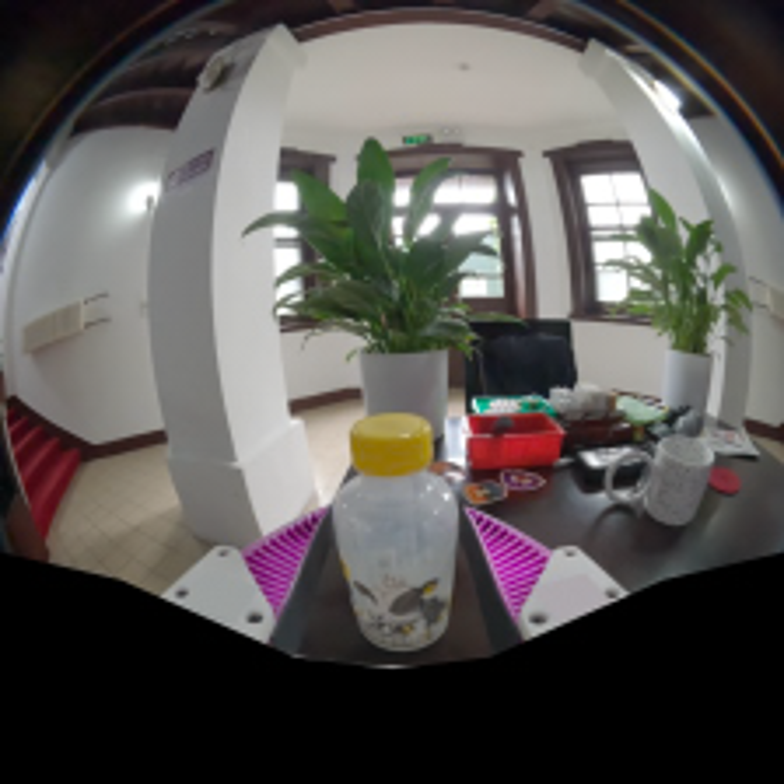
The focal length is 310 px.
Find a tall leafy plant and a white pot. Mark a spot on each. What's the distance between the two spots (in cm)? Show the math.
Tall leafy plant: at (404, 299), depth ≈ 47.8 cm
White pot: at (390, 383), depth ≈ 50.7 cm
Difference across the image ≈ 13.6 cm
Depth difference = 50.7 - 47.8 = 2.9 cm
Distance = sqrt(difference across the image^2 + depth difference^2) = sqrt(13.6^2 + 2.9^2) = 13.9 cm
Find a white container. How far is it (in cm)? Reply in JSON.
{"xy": [397, 523], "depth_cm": 13.3}
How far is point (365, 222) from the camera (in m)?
0.354
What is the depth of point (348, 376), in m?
3.644
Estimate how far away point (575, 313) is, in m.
2.894
